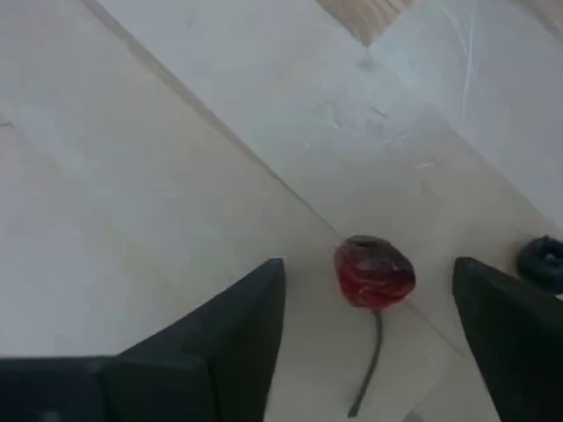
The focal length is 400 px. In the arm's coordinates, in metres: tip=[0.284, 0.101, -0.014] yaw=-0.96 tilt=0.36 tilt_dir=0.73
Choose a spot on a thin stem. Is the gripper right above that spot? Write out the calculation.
Thin stem: at (378, 341)
Where the gripper would land: (371, 272)
Gap right in the image ≈ 0.003 m
Gap up in the image ≈ -0.020 m
Image right, in the arm's axes = (cos(yaw), sin(yaw)) = (cos(-0.96), sin(-0.96)) = (0.574, -0.819)
Image up, in the arm's axes = (-sin(yaw), cos(yaw)) = (0.819, 0.574)
Move = gap right × image right + gap up × image up = 0.003 × (0.574, -0.819) + (-0.020) × (0.819, 0.574) = (-0.015, -0.014) m
Target = tip + move = (0.284, 0.101) + (-0.015, -0.014) = (0.269, 0.087) m
Length of the move = √((-0.015)² + (-0.014)²) = 0.021 m
Lined up (within 0.02 m)? 0.021 ≥ 0.02, so no
